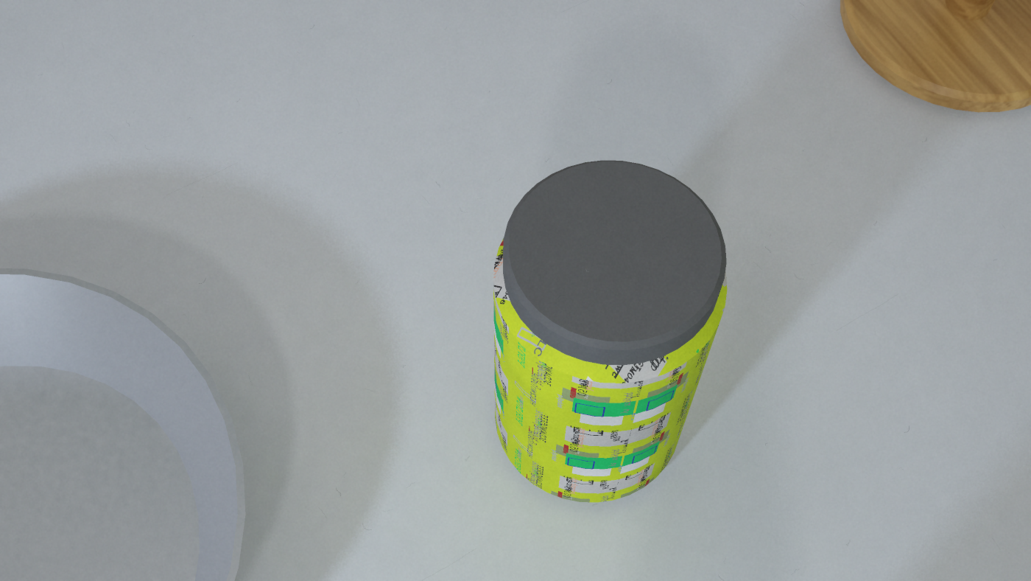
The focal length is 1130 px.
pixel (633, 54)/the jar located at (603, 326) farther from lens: Pixel (633, 54).
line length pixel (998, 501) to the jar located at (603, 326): 0.23m.
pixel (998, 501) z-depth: 0.49m.
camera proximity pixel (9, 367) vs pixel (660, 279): Pixel (660, 279).
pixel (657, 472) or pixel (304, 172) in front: Pixel (657, 472).
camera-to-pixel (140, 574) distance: 0.47m.
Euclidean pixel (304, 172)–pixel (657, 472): 0.23m.
